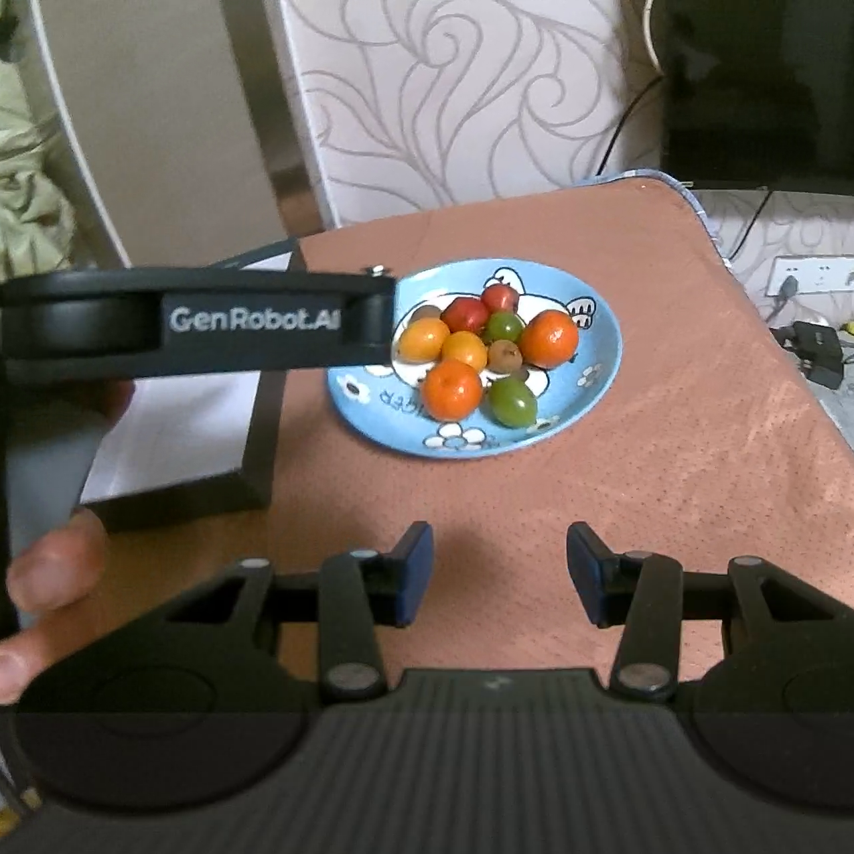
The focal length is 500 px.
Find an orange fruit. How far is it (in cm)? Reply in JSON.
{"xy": [549, 339], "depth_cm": 32.7}
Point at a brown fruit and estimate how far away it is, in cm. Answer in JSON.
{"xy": [504, 358], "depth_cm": 33.8}
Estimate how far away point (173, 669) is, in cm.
5.0
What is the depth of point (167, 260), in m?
0.592
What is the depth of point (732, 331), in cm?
36.9
